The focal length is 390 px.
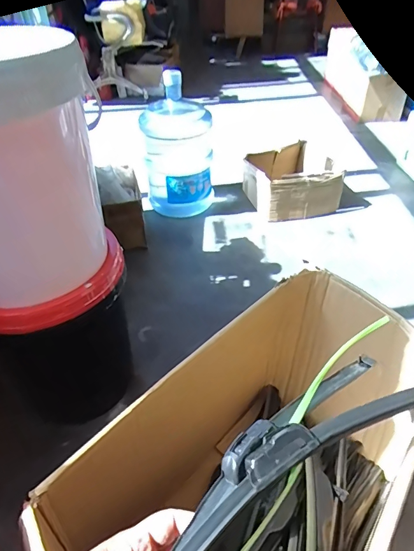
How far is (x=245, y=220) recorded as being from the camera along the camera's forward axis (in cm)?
143.6

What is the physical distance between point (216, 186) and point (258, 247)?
40.9 centimetres

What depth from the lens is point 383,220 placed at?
1.40 m

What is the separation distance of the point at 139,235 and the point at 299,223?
1.908 feet

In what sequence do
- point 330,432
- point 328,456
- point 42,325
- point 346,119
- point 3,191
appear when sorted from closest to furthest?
point 330,432 < point 42,325 < point 328,456 < point 3,191 < point 346,119

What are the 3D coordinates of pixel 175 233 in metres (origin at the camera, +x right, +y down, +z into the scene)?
(-0.115, -0.152, 1.415)

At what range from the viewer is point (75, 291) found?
0.64 metres

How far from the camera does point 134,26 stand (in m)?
2.47

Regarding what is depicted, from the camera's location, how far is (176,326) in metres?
1.06

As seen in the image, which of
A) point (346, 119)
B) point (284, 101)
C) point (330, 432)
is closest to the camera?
point (330, 432)

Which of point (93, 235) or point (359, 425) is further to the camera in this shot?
point (93, 235)

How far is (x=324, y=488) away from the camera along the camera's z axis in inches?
21.39

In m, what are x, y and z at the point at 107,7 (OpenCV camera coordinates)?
(-0.569, -1.531, 2.217)

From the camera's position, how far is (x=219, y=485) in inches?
12.34

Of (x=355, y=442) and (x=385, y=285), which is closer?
(x=355, y=442)

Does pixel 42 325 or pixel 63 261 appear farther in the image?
pixel 63 261

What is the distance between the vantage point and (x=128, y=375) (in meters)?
0.90

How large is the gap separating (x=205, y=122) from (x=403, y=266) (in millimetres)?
819

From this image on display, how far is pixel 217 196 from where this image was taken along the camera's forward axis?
5.138ft

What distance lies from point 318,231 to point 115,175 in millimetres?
741

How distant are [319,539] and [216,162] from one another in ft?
4.21

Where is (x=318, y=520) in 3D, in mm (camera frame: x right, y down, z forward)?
(138, 303, 480)

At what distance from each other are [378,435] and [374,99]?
6.684ft
